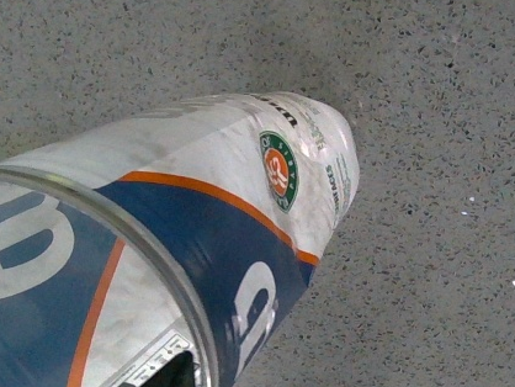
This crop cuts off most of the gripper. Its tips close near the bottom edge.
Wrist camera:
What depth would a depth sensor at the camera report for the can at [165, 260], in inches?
The camera is 3.7 in from the can at [165, 260].
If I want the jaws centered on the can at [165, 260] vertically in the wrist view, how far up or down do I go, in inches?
I'd say 0.9 in up.
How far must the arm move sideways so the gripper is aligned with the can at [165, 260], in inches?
Should be 1.5 in to the left.
